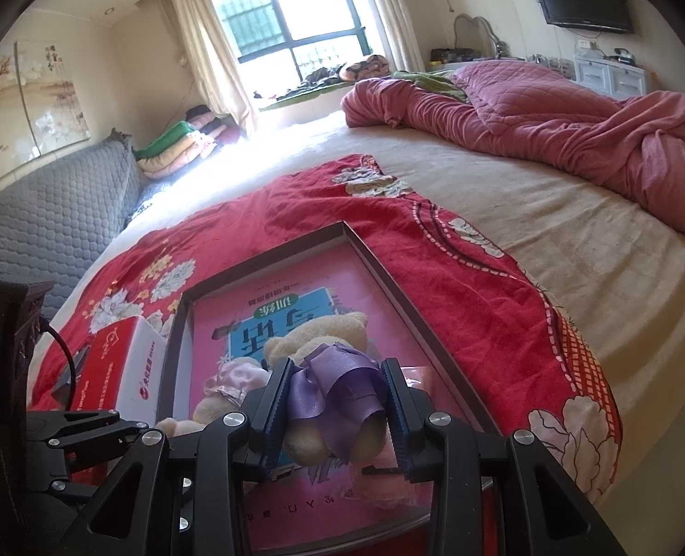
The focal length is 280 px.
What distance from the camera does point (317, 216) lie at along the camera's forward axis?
0.404 m

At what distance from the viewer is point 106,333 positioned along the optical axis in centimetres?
19.8

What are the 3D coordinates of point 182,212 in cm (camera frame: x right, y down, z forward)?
(-51.2, -21.7, 78.8)

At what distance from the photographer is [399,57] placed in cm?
212.9

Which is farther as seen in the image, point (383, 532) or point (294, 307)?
point (294, 307)

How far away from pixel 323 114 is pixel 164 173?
1.655m

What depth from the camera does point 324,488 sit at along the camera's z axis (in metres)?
0.138

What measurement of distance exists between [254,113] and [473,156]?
2.308 metres

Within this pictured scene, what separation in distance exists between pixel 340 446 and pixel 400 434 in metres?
0.025

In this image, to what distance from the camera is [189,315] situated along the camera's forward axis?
30.1 centimetres

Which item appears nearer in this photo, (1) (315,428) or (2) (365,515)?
(1) (315,428)

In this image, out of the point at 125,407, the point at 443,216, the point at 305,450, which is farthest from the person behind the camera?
the point at 443,216

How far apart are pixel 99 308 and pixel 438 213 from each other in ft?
2.287

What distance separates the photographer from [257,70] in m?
2.578

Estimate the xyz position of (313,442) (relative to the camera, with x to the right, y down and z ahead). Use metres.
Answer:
(-0.010, 0.060, 0.090)

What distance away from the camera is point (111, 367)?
16.2cm

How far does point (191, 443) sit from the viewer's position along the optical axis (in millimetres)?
65

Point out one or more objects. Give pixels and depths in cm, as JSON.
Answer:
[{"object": "purple ribbon", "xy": [327, 382], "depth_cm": 9.1}]
